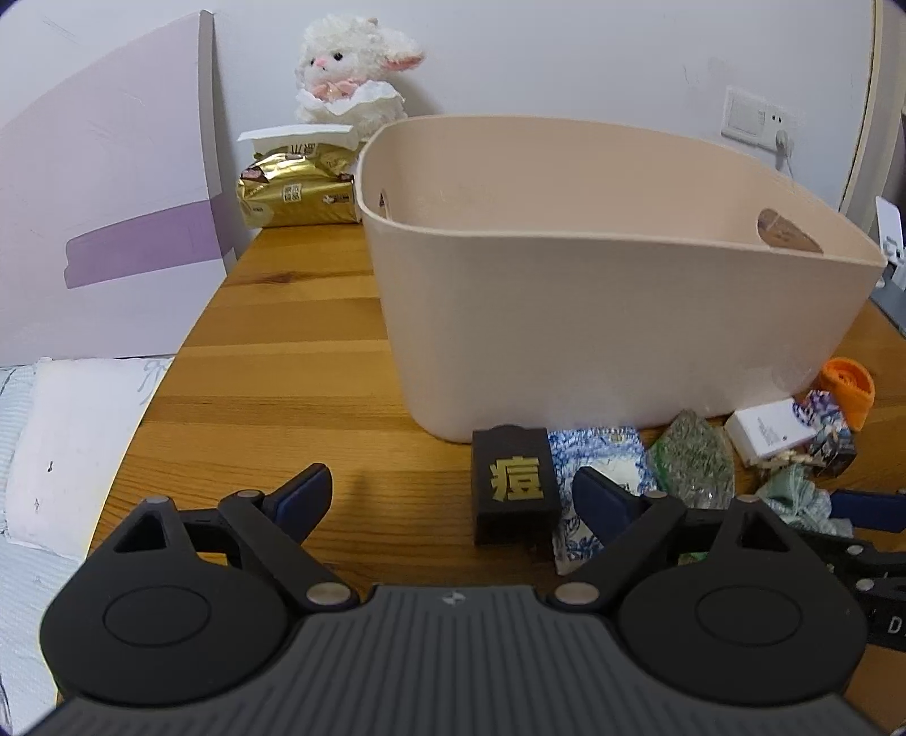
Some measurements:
How wide does the hand have to open to take the small black cube-shaped box @ (x=514, y=481)? No need to be exact. 33 millimeters
What's the depth to the small black cube-shaped box @ (x=514, y=481)? No need to be exact. 159 millimeters
I want to know how far the large beige plastic tub is from the camera. No need to be exact. 129 millimeters
How far does the camera sit from the blue-and-white patterned packet? No need to be exact. 179 millimeters
